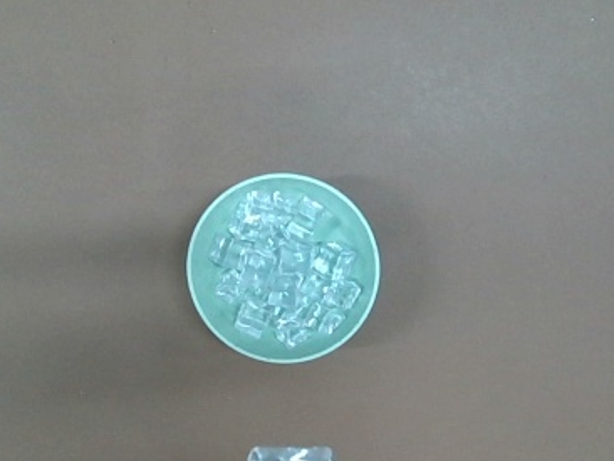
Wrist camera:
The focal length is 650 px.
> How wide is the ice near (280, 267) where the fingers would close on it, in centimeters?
10.5 centimeters.
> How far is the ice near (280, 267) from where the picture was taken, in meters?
0.481 meters.
